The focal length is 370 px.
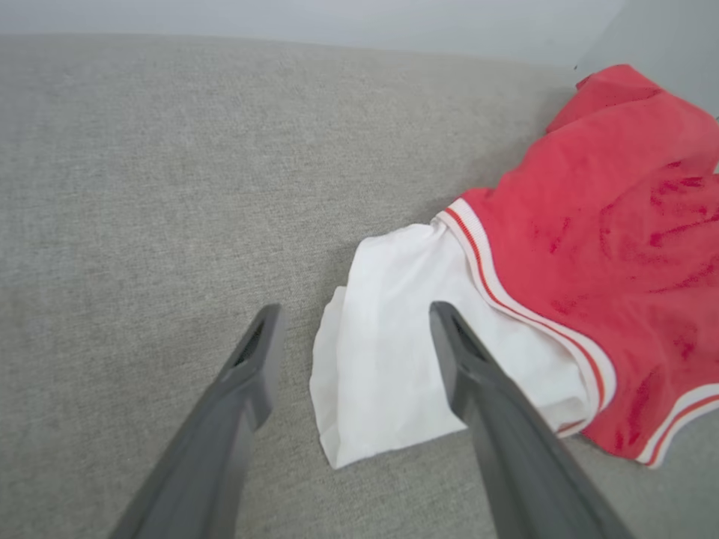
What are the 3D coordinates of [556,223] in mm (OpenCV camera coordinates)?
(123, -29, 230)

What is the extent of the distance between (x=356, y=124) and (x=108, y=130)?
0.488 feet

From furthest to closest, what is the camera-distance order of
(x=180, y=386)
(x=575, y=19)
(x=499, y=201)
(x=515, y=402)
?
(x=575, y=19) > (x=499, y=201) > (x=180, y=386) > (x=515, y=402)

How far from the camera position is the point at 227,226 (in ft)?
0.619

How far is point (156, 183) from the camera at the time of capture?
0.190m

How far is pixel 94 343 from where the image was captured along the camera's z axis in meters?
0.149

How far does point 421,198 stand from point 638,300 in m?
0.145

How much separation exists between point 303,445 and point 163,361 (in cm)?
6.7

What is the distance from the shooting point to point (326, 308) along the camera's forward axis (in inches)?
6.94

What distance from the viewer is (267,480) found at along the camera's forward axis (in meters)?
0.145

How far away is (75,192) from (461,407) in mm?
199

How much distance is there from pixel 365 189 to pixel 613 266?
17.0 centimetres

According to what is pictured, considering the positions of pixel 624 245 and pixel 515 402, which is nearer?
pixel 515 402

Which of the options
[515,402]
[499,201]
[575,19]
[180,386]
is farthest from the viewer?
[575,19]

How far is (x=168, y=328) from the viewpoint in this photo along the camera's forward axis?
0.159 m

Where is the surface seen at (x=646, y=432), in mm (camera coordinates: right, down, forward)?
(151, 86, 192)

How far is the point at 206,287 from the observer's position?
0.172 metres

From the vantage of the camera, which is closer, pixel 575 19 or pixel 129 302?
pixel 129 302

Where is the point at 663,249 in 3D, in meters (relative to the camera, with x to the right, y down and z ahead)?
(0.217, -0.014, 0.260)

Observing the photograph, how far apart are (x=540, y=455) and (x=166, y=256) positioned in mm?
169

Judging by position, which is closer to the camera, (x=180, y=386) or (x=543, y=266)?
(x=180, y=386)

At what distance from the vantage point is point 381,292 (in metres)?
0.170

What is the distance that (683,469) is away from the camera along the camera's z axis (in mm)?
209
